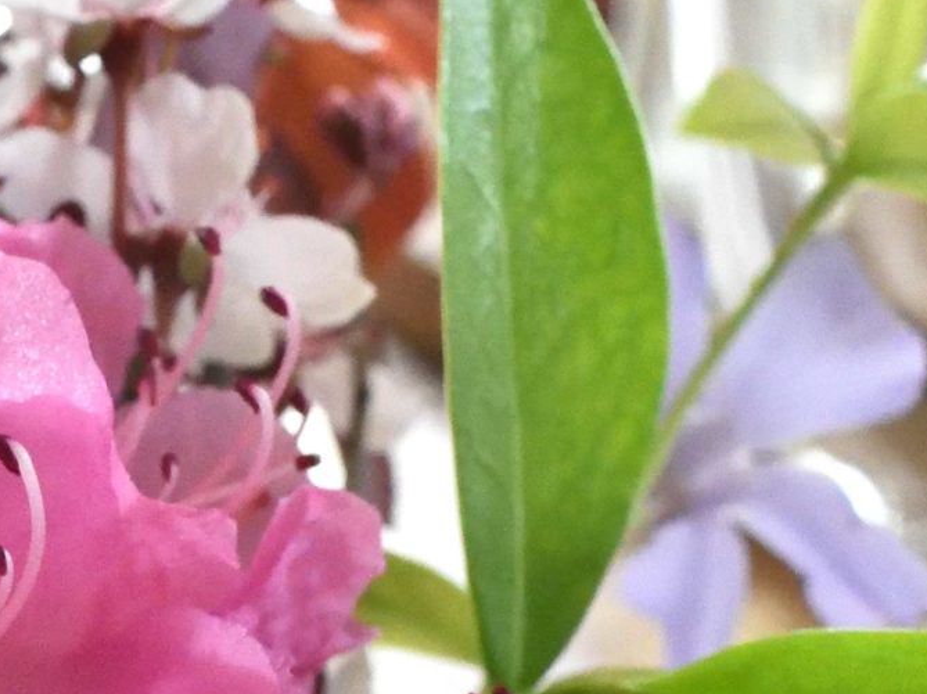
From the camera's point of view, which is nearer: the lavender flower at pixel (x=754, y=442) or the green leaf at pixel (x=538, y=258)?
The green leaf.

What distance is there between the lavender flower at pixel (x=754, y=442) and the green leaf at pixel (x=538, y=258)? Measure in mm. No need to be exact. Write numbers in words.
Ninety-two millimetres.

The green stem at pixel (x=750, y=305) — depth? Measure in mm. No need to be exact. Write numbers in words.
Four hundred ninety-one millimetres.

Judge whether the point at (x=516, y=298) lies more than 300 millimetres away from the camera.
Yes.

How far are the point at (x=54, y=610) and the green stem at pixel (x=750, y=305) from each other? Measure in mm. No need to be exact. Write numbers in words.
One hundred twenty millimetres.

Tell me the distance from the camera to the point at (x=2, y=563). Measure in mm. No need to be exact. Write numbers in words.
Three hundred ninety-one millimetres.

